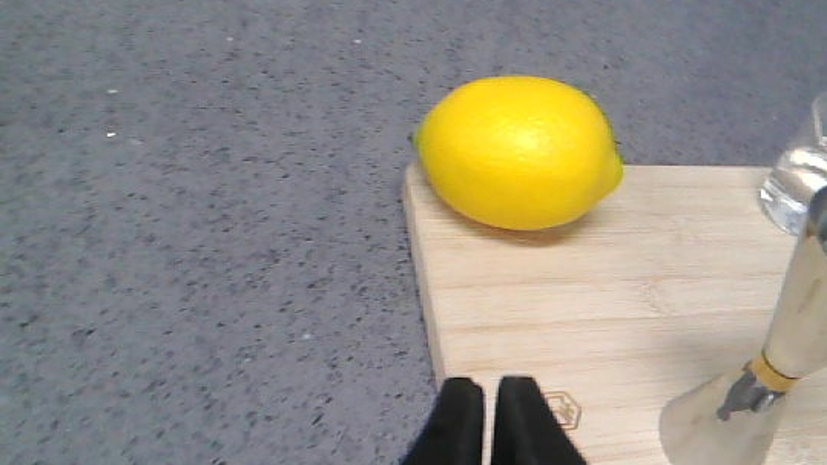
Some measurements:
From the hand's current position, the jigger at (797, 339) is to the right.
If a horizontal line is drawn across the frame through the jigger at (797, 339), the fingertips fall below it.
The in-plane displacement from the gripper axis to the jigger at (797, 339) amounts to 92 millimeters to the right and 41 millimeters down.
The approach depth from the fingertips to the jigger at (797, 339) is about 99 millimeters.
